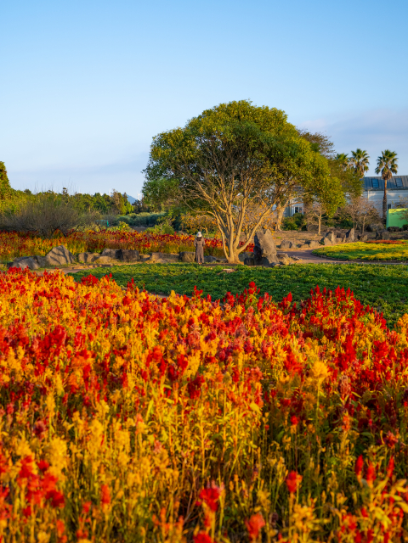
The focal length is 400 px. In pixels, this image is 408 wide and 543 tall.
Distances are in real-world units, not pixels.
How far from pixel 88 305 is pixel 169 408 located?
3599 millimetres

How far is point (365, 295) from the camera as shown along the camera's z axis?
8.40 m

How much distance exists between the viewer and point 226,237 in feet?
58.5

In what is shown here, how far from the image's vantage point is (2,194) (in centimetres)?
2872

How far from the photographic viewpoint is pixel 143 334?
397 centimetres

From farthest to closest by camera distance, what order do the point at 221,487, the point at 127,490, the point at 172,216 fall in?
the point at 172,216
the point at 127,490
the point at 221,487

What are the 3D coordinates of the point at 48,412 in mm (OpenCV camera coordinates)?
(-915, 835, 2355)

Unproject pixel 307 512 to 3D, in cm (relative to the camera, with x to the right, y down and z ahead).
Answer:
(38, 88, 146)

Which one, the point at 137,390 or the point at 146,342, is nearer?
the point at 137,390

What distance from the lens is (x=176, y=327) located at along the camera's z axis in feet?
13.9

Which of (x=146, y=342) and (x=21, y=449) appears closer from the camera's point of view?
(x=21, y=449)

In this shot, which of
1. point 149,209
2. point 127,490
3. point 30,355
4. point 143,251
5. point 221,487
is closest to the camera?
point 221,487

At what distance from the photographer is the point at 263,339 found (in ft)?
12.9

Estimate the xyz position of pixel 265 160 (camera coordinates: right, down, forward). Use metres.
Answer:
(2.47, -4.44, 15.99)

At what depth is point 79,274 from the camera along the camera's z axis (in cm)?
1342

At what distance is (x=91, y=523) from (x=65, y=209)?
2042 centimetres

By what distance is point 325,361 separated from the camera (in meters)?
3.15

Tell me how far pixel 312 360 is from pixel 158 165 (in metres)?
14.3

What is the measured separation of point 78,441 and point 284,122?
1657cm

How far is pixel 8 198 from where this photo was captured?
28453 millimetres

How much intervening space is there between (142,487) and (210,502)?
2.40 feet

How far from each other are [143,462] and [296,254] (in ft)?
75.0

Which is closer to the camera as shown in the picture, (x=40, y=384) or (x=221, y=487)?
(x=221, y=487)
